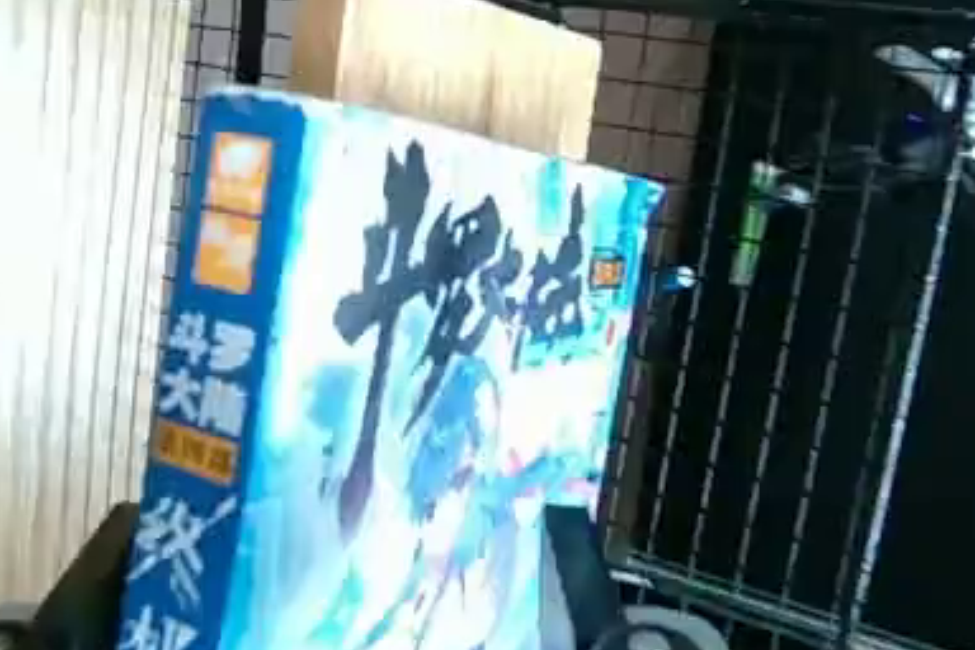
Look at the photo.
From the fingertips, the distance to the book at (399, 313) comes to 4.2 centimeters.
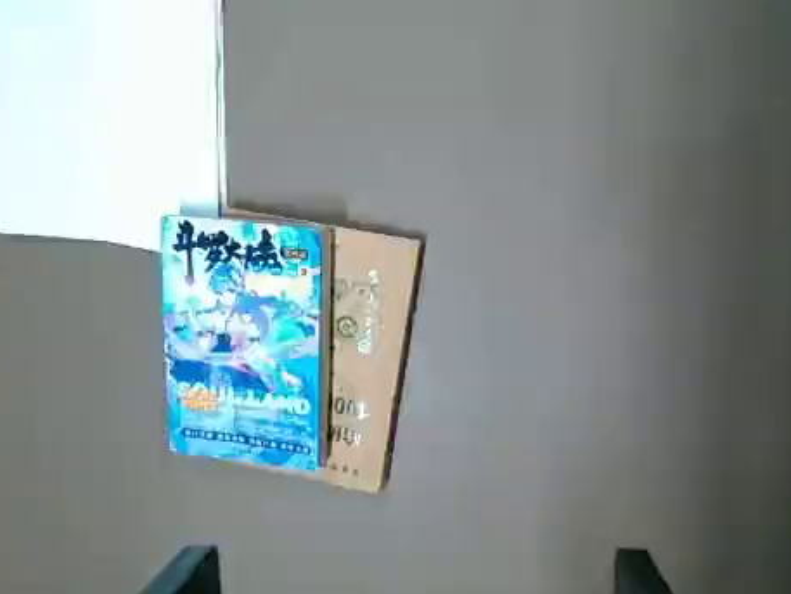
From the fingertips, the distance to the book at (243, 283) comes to 44.3 centimeters.
